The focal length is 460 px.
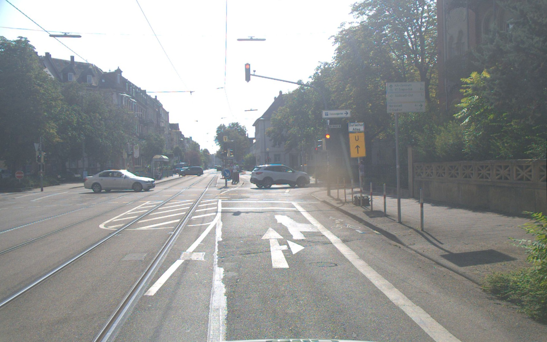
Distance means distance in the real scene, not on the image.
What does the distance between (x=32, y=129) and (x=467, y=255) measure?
43402 millimetres

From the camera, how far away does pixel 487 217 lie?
11772 millimetres

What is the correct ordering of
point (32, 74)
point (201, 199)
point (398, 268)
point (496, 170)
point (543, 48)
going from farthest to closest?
1. point (32, 74)
2. point (201, 199)
3. point (496, 170)
4. point (543, 48)
5. point (398, 268)

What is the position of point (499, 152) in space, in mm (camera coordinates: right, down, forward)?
(6462, -430, 13393)

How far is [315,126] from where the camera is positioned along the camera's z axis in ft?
140

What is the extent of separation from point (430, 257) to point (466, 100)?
8901 mm

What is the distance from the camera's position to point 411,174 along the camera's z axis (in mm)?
19014

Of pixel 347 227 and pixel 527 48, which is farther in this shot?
pixel 347 227

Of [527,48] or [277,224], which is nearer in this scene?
[527,48]

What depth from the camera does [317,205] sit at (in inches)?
730

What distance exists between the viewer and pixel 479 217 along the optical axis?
1187cm

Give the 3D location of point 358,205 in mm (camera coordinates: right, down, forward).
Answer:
(2919, 1311, 16737)

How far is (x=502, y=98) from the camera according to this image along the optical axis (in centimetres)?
998

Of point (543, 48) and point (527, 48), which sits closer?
point (527, 48)

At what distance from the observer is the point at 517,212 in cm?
1229

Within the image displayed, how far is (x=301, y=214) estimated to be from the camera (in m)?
15.4

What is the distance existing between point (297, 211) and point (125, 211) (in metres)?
6.38

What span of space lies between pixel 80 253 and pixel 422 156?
43.5ft

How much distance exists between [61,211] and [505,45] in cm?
1608

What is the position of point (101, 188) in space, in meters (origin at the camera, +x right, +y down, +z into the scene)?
(-12.16, 1.31, 31.69)

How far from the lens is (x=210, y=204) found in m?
18.8

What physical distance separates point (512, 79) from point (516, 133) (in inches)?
195

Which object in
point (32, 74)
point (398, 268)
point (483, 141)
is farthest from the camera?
point (32, 74)
